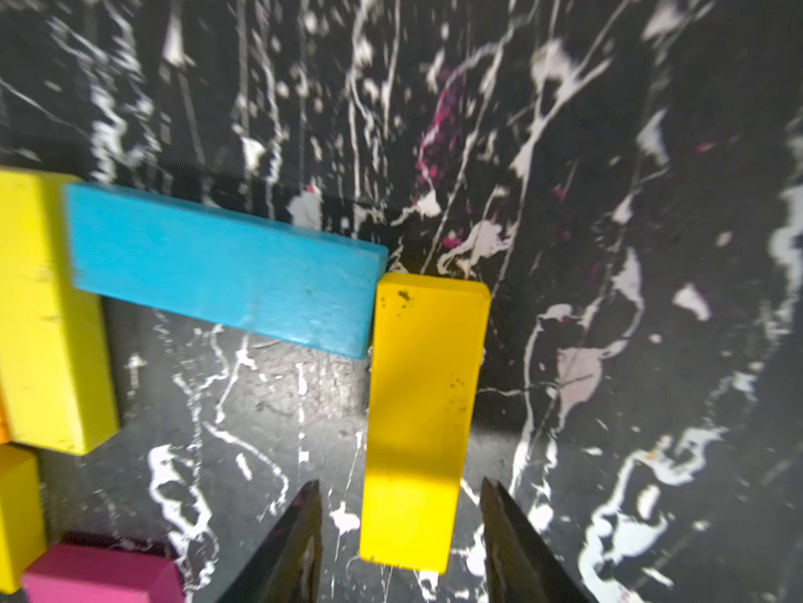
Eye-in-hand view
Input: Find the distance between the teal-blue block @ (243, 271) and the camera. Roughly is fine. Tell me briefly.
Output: 9 centimetres from the camera.
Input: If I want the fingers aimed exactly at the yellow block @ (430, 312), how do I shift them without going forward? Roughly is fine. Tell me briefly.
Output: It needs 1 centimetre right and 5 centimetres up.
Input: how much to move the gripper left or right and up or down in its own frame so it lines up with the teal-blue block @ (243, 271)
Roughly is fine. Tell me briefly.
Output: It's 5 centimetres left and 5 centimetres up.
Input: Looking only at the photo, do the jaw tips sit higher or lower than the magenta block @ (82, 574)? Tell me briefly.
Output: The jaw tips are higher in the photo.
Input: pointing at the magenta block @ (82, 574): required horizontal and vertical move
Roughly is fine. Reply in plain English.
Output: 14 centimetres left and 7 centimetres down in the end effector's frame.
